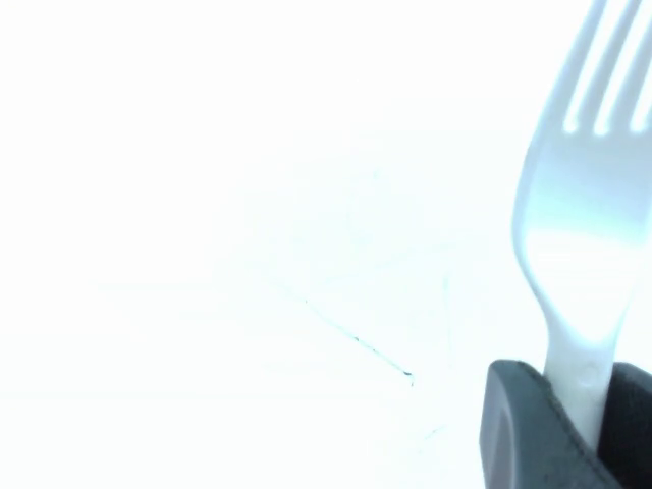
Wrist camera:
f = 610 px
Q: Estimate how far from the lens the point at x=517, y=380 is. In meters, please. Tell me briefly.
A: The point at x=517, y=380 sits 0.10 m from the camera.
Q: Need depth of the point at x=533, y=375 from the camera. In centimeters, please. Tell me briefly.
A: Seen from the camera, the point at x=533, y=375 lies at a depth of 10 cm.
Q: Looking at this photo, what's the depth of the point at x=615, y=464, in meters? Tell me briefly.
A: Along the camera's viewing axis, the point at x=615, y=464 is 0.10 m out.
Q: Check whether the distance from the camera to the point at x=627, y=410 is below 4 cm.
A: Nope
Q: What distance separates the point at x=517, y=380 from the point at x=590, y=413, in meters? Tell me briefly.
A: Straight-line distance, the point at x=517, y=380 to the point at x=590, y=413: 0.02 m.
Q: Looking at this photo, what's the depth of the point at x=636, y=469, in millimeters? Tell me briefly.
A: The estimated depth of the point at x=636, y=469 from the camera is 97 mm.
